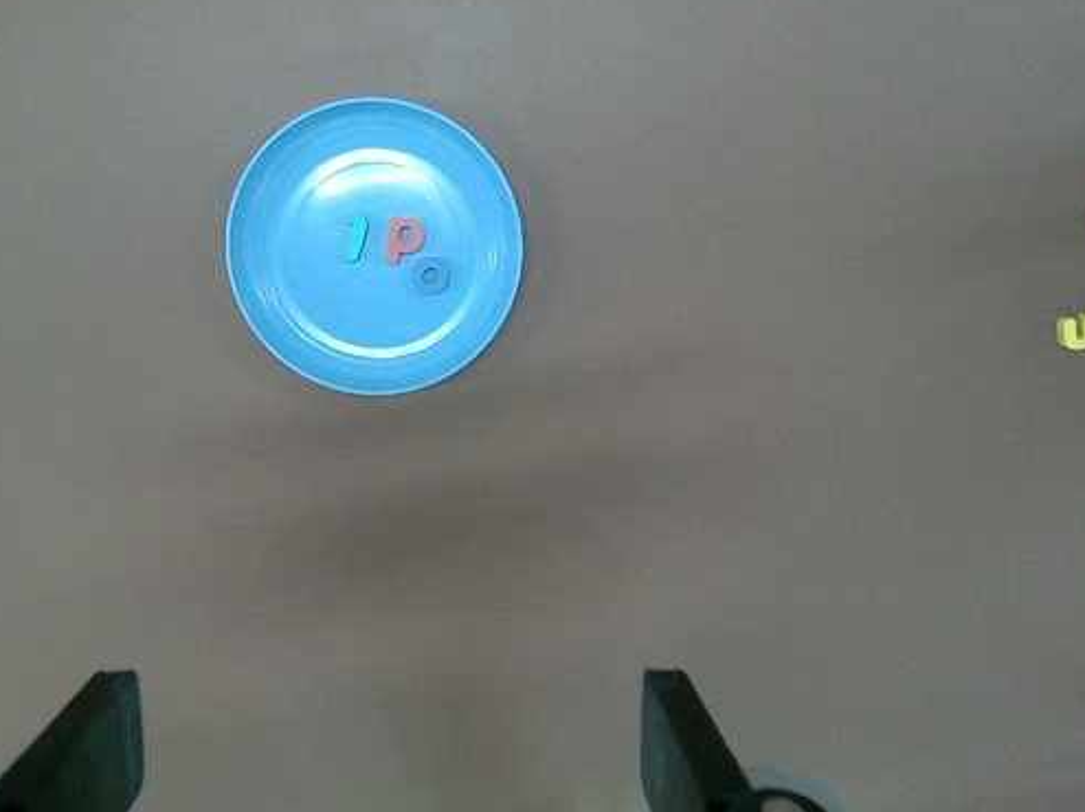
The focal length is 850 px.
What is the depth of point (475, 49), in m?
0.565
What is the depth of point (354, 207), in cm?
57.9
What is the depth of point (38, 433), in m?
0.615
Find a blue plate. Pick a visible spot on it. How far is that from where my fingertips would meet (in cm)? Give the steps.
Where the fingertips would meet: pixel (394, 688), depth ≈ 16.4 cm
Blue plate: pixel (376, 242), depth ≈ 58.3 cm
Forward = object depth − fingertip depth = 58.3 − 16.4 = 41.9 cm
Right of the fingertips ≈ -3.9 cm
Down from the fingertips ≈ -14.8 cm
Distance = √(forward² + right² + down²) = √(41.9² + (-3.9)² + (-14.8)²) = 44.6 cm
